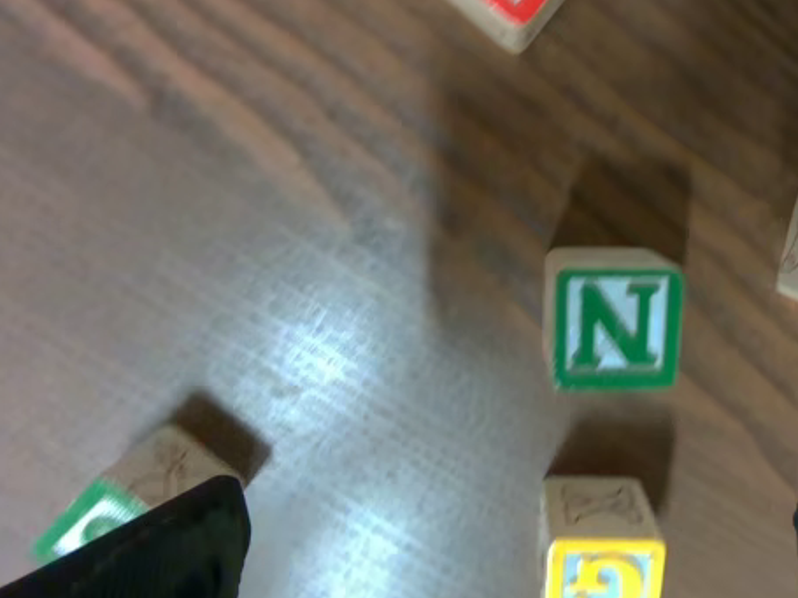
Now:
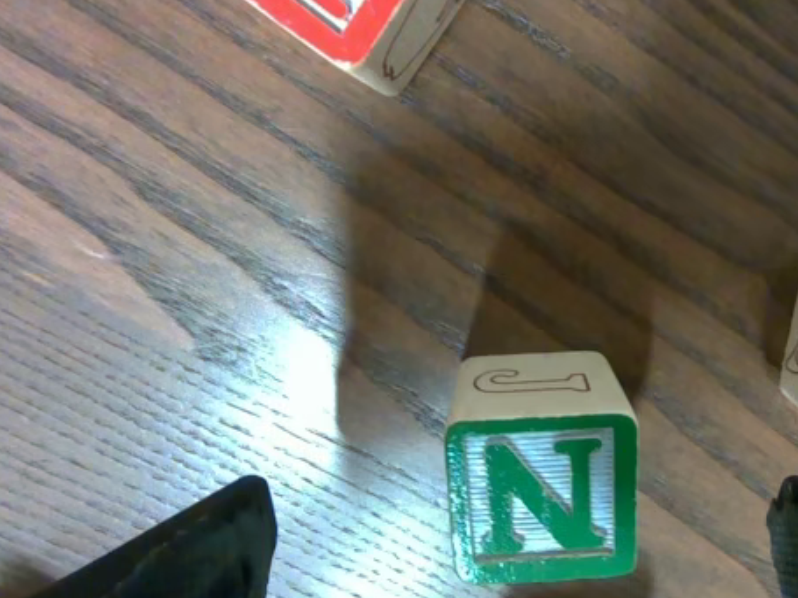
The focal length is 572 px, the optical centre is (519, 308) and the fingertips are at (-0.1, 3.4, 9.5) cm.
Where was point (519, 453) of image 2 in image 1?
[604, 292]
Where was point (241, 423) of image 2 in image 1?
[379, 293]
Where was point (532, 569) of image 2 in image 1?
[604, 380]
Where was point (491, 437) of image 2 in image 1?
[587, 279]
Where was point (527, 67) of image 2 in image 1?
[611, 41]
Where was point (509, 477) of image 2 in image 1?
[596, 311]
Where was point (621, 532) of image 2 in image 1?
[667, 356]
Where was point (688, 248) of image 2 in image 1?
[716, 178]
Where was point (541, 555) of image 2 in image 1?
[611, 370]
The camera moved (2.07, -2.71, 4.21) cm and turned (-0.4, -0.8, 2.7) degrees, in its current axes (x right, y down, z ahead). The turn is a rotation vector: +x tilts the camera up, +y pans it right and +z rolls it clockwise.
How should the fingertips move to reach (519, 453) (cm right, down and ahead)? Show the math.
Match in image 1: (604, 292)
Lens distortion: small
Corrected for the turn = (604, 292) rotated by (0.4, 0.8, -2.7) degrees = (611, 284)
Disparity in y = 284 − 453 = -169 px
Pixels from centre = 284 − 308 = -24 px
Depth = (focal length × move down − pixels from centre × move ahead) / disparity = (572 × (-2.71) − (-24) × 4.21) / (-169) = (-1550.12 − (-101.04)) / (-169) = -1449.08 / (-169) = 8.6 cm
Right of the camera = (x − centre x) × depth / focal length = (519 − 519) × 8.6 / 572 = 0.0 cm
Down from the camera = (y − centre y) × depth / focal length = (453 − 308) × 8.6 / 572 = 2.2 cm
Offset = (right, down, depth) − fingertips = (0.0, 2.2, 8.6) − (-0.1, 3.4, 9.5) = (0.1, -1.2, -0.9) cm
Between the fingers? maybe
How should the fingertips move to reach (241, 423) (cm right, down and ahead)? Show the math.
Match in image 1: (379, 293)
Lens distortion: small
Corrected for the turn = (379, 293) rotated by (0.4, 0.8, -2.7) degrees = (387, 295)
Disparity in x = 387 − 241 = 146 px
Pixels from centre = 387 − 519 = -132 px
Depth = (focal length × move right − pixels from centre × move ahead) / disparity = (572 × 2.07 − (-132) × 4.21) / 146 = (1184.04 − (-555.72)) / 146 = 1739.76 / 146 = 11.9 cm
Right of the camera = (x − centre x) × depth / focal length = (241 − 519) × 11.9 / 572 = -5.8 cm
Down from the camera = (y − centre y) × depth / focal length = (423 − 308) × 11.9 / 572 = 2.4 cm
Offset = (right, down, depth) − fingertips = (-5.8, 2.4, 11.9) − (-0.1, 3.4, 9.5) = (-5.7, -1.0, 2.4) cm
Between the fingers? no
